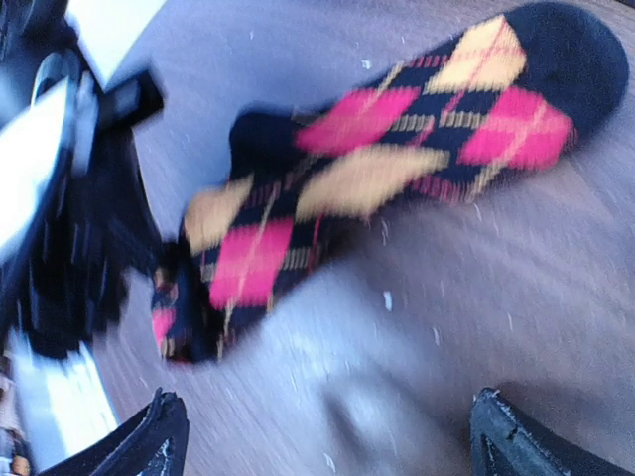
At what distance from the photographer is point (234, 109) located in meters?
0.20

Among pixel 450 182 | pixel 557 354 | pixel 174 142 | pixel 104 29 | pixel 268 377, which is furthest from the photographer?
pixel 104 29

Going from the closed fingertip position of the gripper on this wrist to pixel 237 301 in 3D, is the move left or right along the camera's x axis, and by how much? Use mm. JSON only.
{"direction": "left", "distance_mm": 40}

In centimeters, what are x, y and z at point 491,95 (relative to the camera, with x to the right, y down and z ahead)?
(6.2, -5.1, 10.5)

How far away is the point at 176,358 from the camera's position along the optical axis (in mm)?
140

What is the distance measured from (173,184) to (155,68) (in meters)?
0.19

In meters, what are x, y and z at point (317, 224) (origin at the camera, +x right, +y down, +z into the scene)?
(-0.002, -0.005, 0.137)

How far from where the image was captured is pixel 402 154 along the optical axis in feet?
0.40

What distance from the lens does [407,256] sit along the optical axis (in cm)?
11.8

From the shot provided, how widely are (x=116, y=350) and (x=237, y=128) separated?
179mm

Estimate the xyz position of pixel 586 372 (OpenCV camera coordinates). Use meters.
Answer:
(0.082, 0.043, 0.076)

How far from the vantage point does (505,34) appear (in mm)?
106

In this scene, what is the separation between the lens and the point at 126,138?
115mm

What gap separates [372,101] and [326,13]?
96 mm

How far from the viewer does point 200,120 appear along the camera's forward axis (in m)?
0.21

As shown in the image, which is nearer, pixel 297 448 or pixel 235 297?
pixel 297 448

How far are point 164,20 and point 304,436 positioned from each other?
0.48 meters

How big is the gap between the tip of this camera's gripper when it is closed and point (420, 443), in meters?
0.04

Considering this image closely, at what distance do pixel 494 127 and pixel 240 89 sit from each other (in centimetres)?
15.9

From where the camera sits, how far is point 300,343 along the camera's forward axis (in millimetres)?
131

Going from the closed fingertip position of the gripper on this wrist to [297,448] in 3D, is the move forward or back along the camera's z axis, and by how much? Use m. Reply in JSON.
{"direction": "forward", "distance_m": 0.027}

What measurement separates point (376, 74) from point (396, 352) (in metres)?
0.12

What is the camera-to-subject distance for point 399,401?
105 mm

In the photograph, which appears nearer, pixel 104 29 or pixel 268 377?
pixel 268 377

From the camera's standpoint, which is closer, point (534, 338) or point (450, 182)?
point (534, 338)

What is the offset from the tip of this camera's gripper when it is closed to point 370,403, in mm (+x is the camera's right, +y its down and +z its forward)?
(16, 6, 18)

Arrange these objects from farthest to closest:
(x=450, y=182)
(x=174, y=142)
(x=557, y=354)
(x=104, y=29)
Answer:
1. (x=104, y=29)
2. (x=174, y=142)
3. (x=450, y=182)
4. (x=557, y=354)
